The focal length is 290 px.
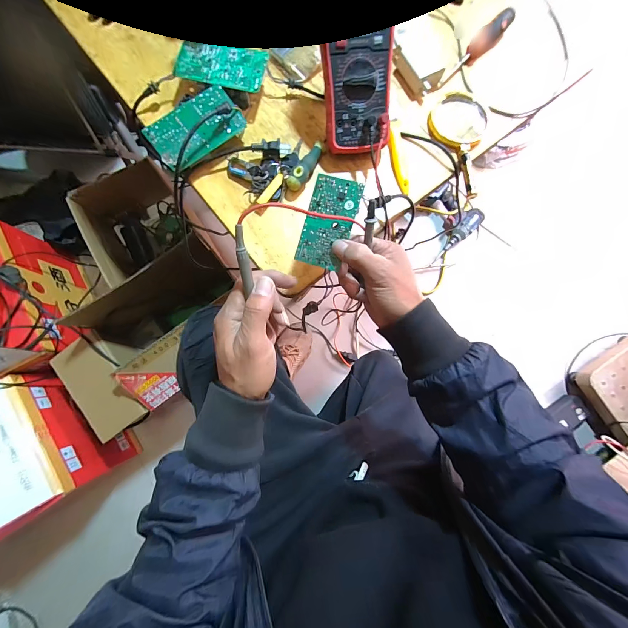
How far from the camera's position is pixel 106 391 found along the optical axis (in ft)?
2.036

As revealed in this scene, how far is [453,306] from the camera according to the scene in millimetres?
2093

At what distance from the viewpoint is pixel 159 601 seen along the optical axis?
22.6 centimetres

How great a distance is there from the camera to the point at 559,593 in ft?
0.628

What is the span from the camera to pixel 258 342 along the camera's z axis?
0.258 m

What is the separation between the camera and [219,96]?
398mm

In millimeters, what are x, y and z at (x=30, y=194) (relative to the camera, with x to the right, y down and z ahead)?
(-883, -372, 898)

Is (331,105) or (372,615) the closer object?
(372,615)

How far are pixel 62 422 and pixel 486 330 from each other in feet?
6.998

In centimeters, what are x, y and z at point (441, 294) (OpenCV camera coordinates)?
(92.4, -14.2, 206.8)

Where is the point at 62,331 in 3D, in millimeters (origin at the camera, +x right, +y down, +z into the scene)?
(-612, 42, 699)

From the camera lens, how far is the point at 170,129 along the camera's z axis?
1.264 ft

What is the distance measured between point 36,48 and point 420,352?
90.8 centimetres

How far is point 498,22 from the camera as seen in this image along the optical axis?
0.436 m

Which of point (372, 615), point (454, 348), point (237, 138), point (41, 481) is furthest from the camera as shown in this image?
point (41, 481)

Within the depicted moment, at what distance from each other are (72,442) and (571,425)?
137.4 centimetres

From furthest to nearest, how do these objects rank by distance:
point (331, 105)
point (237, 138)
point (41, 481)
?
point (41, 481)
point (237, 138)
point (331, 105)

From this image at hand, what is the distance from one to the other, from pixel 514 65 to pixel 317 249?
1.697ft

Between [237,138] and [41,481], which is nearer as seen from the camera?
[237,138]

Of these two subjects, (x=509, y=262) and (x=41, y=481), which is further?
(x=509, y=262)

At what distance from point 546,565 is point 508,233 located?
1.882 metres

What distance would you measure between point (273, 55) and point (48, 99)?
0.592 metres

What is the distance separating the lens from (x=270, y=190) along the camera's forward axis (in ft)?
1.320
